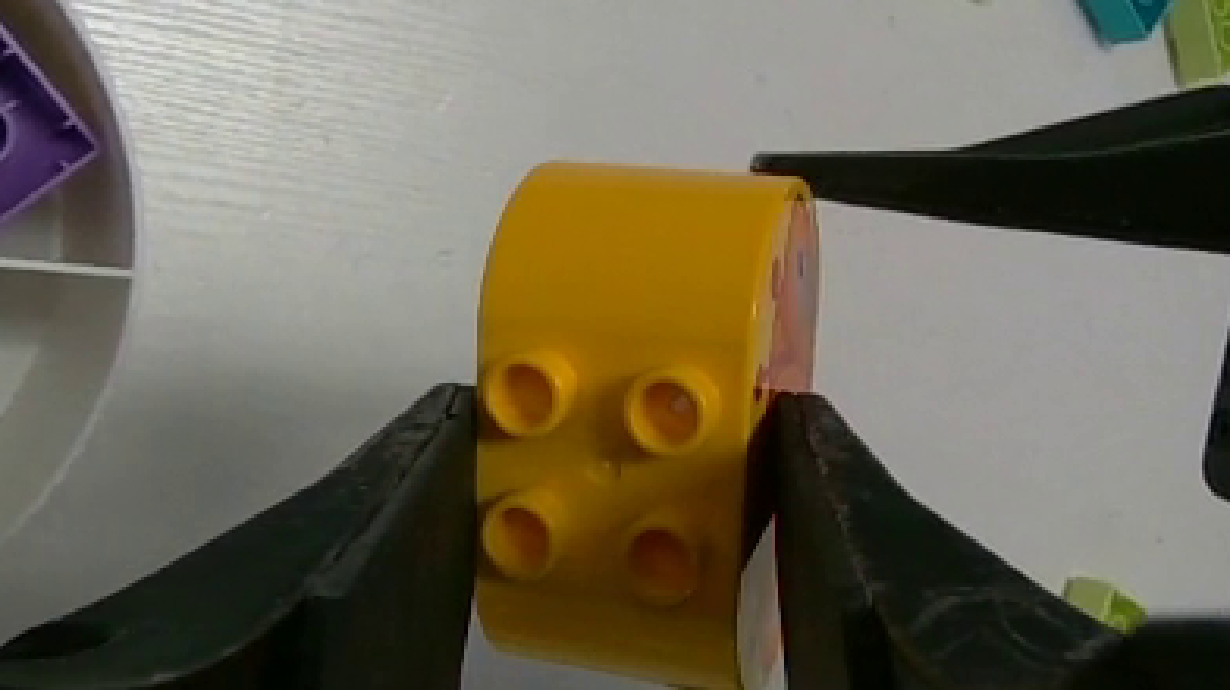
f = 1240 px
Would you mind estimating how wide the yellow lego at column 644, row 293 is? Use cm.
Answer:
2.9
Determine the length of the yellow lego at column 644, row 293. Use cm.
Answer:
5.8
Depth to the yellow lego at column 644, row 293, please. Use cm.
Answer:
13.4
